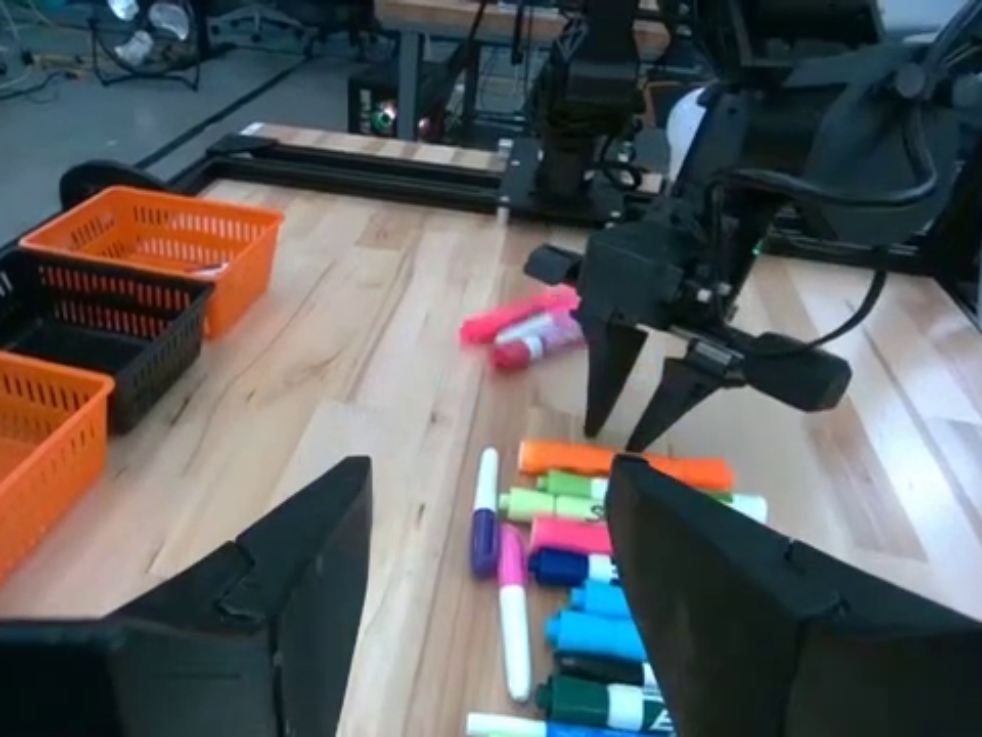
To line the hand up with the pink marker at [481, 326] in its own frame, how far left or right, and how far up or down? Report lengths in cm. It's 2.4 cm to the right and 8.0 cm down in the gripper's frame.
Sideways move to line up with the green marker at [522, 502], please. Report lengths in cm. Close to 3.6 cm to the right.
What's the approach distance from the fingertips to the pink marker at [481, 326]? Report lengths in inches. Around 15.0 in to go.
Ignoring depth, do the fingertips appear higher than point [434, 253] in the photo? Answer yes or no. No.
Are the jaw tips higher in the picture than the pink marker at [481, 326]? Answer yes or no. No.
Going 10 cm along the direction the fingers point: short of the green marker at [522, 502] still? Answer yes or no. Yes.
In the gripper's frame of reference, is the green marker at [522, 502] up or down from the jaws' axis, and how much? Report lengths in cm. You'd move 12.7 cm down.
